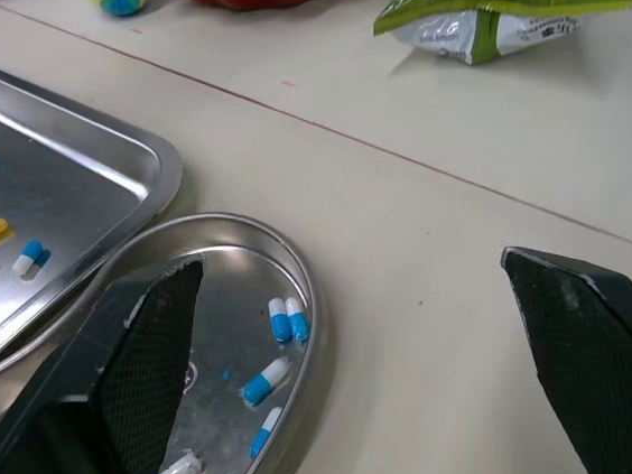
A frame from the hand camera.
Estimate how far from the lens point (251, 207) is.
Around 24.3cm.
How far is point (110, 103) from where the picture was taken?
Roughly 32.7cm.
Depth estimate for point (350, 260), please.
Around 21.3cm.
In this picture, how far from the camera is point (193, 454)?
Its depth is about 16.4cm.
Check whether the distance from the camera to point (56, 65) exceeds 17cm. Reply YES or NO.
YES.
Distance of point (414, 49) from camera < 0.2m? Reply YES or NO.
NO.
